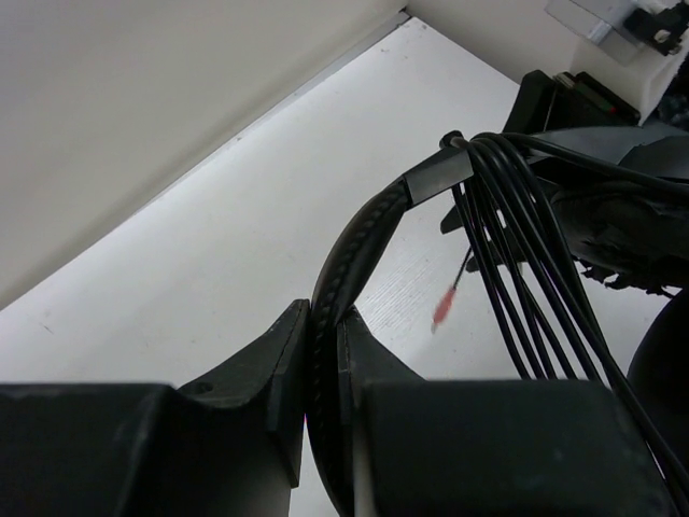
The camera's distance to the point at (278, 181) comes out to 643 millimeters.
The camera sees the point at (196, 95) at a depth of 584 millimeters.
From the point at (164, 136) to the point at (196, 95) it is 73 millimeters.
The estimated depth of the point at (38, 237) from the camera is 539 millimeters.
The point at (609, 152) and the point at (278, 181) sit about 546 millimeters from each other.
